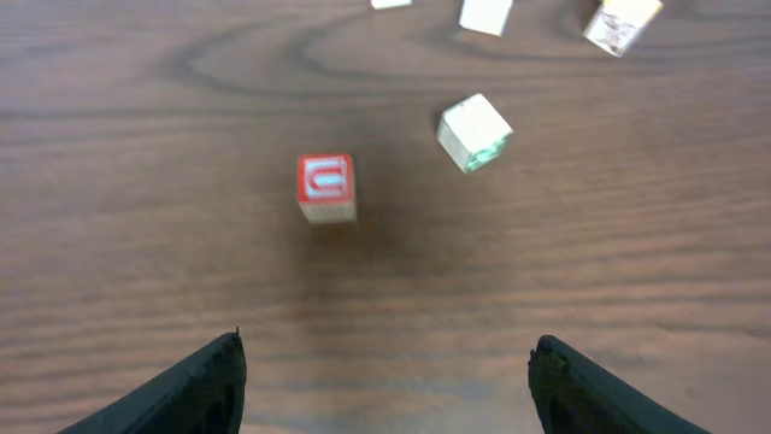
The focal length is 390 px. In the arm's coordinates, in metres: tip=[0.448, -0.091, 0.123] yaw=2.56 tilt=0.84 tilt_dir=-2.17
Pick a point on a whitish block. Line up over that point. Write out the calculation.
Whitish block: pixel (475, 133)
Spot straight below the gripper: (381, 367)
Gap right in the image ~ 0.055 m
Gap up in the image ~ 0.132 m
Image right, in the arm's axes = (cos(yaw), sin(yaw)) = (cos(2.56), sin(2.56)) = (-0.836, 0.549)
Image up, in the arm's axes = (-sin(yaw), cos(yaw)) = (-0.549, -0.836)
Move = gap right * image right + gap up * image up = 0.055 * (-0.836, 0.549) + 0.132 * (-0.549, -0.836) = (-0.118, -0.080) m
Goal = tip + move = (0.448, -0.091) + (-0.118, -0.080) = (0.330, -0.171) m
Distance to move = sqrt((-0.118)**2 + (-0.080)**2) = 0.143 m
Lined up before the move (within 0.02 m)? 0.143 >= 0.02, so no
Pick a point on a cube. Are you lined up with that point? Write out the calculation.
Cube: pixel (325, 170)
Spot straight below the gripper: (381, 367)
Gap right in the image ~ -0.034 m
Gap up in the image ~ 0.105 m
Image right, in the arm's axes = (cos(yaw), sin(yaw)) = (cos(2.56), sin(2.56)) = (-0.836, 0.549)
Image up, in the arm's axes = (-sin(yaw), cos(yaw)) = (-0.549, -0.836)
Move = gap right * image right + gap up * image up = -0.034 * (-0.836, 0.549) + 0.105 * (-0.549, -0.836) = (-0.029, -0.106) m
Goal = tip + move = (0.448, -0.091) + (-0.029, -0.106) = (0.419, -0.197) m
Distance to move = sqrt((-0.029)**2 + (-0.106)**2) = 0.110 m
Lined up (within 0.02 m)? 0.110 >= 0.02, so no
